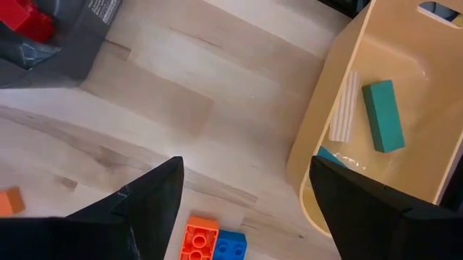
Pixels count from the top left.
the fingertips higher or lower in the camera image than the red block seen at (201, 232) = Higher
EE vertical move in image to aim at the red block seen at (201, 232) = Down
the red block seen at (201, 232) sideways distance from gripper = Left by 0.040 metres
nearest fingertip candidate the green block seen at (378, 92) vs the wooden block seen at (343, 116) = The wooden block
